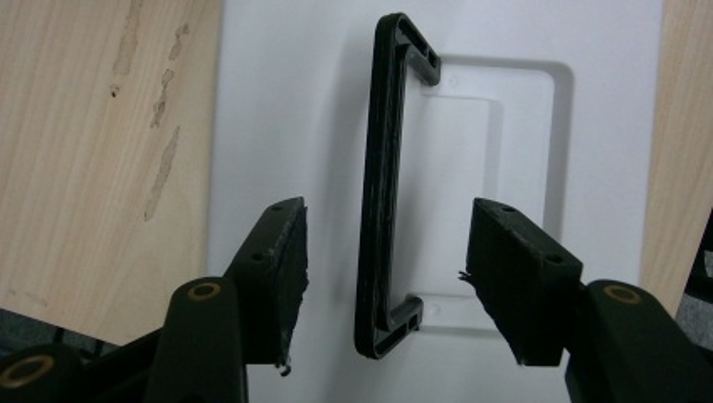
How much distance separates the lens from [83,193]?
18.1cm

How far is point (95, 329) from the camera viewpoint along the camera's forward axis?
18.3 centimetres

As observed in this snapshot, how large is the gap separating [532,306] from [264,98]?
0.137 metres

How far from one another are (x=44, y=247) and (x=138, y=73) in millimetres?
100

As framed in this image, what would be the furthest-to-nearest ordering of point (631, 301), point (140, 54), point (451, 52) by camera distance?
1. point (140, 54)
2. point (451, 52)
3. point (631, 301)

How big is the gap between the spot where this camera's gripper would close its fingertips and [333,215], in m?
0.053

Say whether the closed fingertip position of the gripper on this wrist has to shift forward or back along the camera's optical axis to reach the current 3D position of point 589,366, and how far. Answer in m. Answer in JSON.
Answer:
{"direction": "back", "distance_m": 0.050}

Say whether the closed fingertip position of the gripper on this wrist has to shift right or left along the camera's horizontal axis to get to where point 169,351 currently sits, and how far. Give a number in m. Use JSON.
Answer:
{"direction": "left", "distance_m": 0.037}

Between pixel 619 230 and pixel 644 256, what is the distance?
1.05 inches

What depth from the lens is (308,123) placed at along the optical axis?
16.3 cm

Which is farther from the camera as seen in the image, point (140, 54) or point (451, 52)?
point (140, 54)

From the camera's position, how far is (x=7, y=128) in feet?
0.593

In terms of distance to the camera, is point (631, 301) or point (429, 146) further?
point (429, 146)

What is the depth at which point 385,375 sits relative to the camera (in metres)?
0.154

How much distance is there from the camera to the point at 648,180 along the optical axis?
0.160 m

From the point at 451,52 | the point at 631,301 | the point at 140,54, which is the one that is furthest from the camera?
the point at 140,54

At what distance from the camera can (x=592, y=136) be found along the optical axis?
15.8 centimetres

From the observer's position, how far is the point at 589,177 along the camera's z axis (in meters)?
0.160

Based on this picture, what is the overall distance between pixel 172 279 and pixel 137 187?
4.9cm

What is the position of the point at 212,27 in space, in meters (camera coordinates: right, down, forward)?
(-0.069, -0.084, 0.175)

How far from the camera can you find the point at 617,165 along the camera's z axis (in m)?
0.159

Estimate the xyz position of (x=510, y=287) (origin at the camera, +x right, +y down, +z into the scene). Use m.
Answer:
(0.034, 0.019, 0.082)

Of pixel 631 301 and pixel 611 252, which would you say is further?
pixel 611 252

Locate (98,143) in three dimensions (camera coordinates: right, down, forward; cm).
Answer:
(-12.8, -2.9, 17.9)

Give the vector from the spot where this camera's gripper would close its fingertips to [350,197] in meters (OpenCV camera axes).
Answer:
(-0.012, -0.009, 0.048)

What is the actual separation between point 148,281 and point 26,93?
11.1 cm

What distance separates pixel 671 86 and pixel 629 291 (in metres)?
0.155
